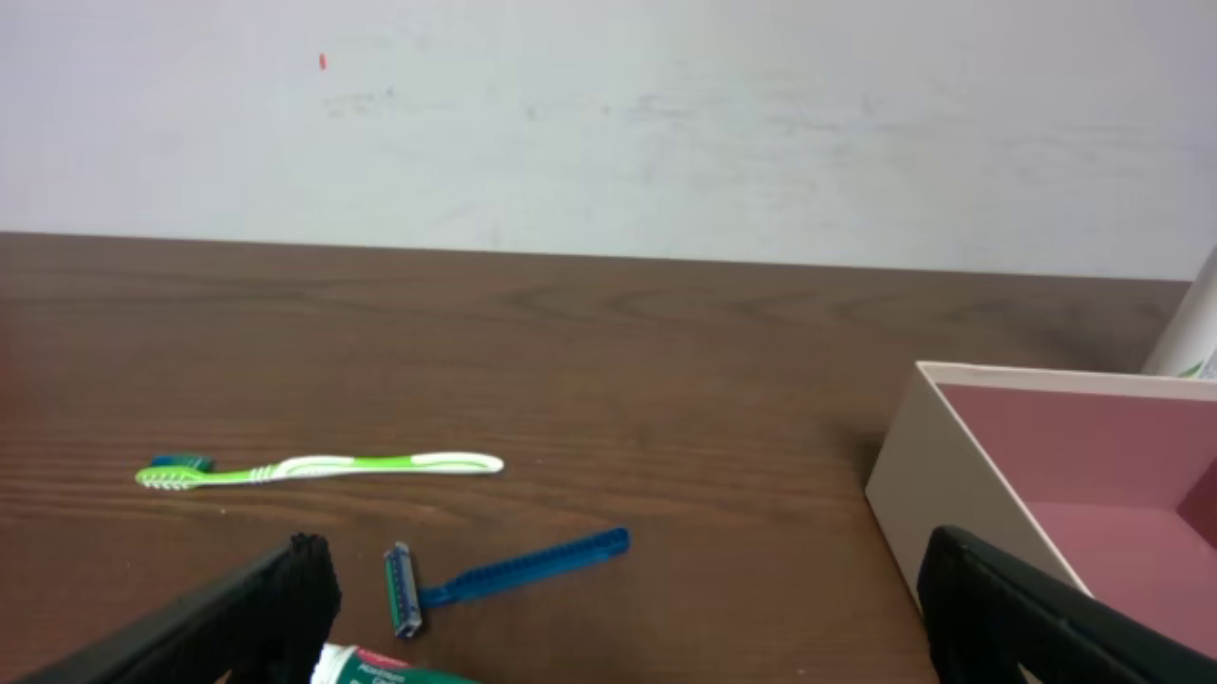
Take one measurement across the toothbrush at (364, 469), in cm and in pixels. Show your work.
True span ≈ 19.2 cm
Opposite edges: (137, 473), (500, 468)
Span in pixels = sqrt((500 - 137)^2 + (473 - 468)^2) = 363 px
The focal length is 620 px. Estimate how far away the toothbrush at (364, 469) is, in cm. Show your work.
Depth = focal length * true span / span in pixels = 620 * 19.2 / 363 = 32.8 cm
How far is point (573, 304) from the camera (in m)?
0.53
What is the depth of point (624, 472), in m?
0.36
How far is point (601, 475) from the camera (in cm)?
35.5
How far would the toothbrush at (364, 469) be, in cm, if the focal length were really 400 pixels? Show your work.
Depth = focal length * true span / span in pixels = 400 * 19.2 / 363 = 21.2 cm
